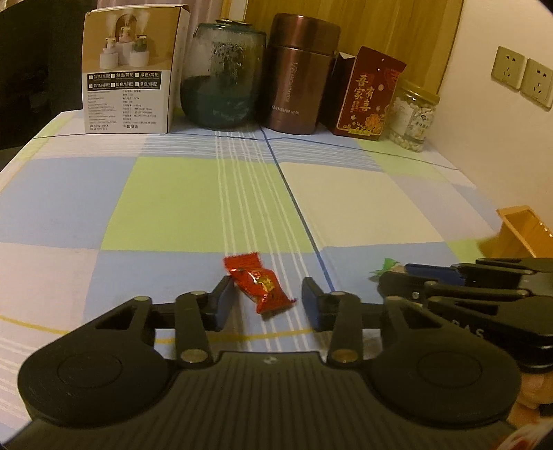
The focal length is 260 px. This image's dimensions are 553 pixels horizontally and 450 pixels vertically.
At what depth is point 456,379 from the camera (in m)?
0.04

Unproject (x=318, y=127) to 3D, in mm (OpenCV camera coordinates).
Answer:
(91, -166, 448)

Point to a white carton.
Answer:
(131,69)

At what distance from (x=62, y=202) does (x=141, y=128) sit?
166 mm

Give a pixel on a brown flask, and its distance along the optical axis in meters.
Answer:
(297, 76), 0.349 meters

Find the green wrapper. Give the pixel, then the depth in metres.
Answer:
(387, 265), 0.195 metres

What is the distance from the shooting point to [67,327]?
116 mm

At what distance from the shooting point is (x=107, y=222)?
7.48 inches

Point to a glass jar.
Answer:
(223,76)

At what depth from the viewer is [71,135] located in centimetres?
28.8

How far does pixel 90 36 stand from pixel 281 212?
0.33m

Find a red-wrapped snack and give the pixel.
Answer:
(259, 284)

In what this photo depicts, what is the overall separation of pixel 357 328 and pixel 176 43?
34.5cm

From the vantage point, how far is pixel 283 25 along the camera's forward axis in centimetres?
30.7

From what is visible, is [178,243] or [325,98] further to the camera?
[325,98]

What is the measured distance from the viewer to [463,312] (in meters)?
0.10

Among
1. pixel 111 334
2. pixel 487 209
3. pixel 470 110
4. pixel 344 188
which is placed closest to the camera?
pixel 111 334

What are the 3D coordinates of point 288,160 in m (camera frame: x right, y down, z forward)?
(0.025, -0.076, 0.333)

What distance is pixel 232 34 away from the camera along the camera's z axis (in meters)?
0.28

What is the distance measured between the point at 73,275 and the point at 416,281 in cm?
24.2

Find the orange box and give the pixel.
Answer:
(522, 228)

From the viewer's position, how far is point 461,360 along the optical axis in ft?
0.15
